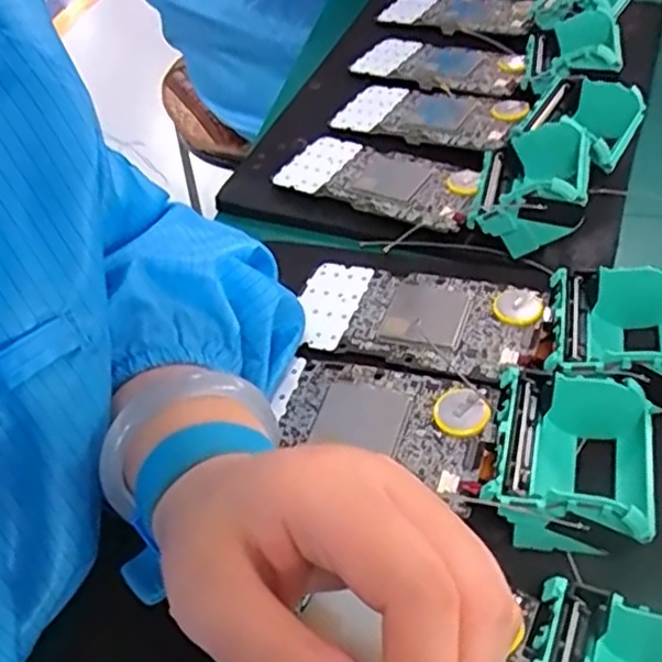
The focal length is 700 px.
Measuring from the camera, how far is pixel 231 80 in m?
0.863

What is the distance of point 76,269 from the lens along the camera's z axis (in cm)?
23.6

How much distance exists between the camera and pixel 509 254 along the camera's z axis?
1.313ft

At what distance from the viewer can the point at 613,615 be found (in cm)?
24.3

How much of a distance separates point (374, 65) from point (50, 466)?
0.421 meters

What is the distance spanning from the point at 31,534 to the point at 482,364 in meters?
0.204

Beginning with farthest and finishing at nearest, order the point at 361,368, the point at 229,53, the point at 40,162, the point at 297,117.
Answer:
the point at 229,53 > the point at 297,117 > the point at 361,368 > the point at 40,162

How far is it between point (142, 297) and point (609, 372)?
0.646ft

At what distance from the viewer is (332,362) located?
0.346m

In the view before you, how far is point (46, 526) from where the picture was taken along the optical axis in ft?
0.796

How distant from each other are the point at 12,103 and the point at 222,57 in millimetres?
670

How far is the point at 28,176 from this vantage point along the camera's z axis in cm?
23.1

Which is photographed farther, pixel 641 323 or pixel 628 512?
pixel 641 323

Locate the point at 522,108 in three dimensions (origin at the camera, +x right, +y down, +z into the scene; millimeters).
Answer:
(129, -150, 473)

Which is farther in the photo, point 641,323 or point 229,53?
point 229,53

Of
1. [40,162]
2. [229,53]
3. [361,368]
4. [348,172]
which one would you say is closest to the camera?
[40,162]

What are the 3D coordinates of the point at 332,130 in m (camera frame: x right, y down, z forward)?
(0.001, -0.143, 0.499)

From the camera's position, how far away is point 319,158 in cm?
47.1

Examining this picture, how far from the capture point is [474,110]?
493 millimetres

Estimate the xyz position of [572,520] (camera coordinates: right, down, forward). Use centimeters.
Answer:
(9.1, 7.1, 26.3)

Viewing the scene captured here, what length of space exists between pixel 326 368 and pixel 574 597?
152mm

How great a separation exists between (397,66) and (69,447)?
41.7cm
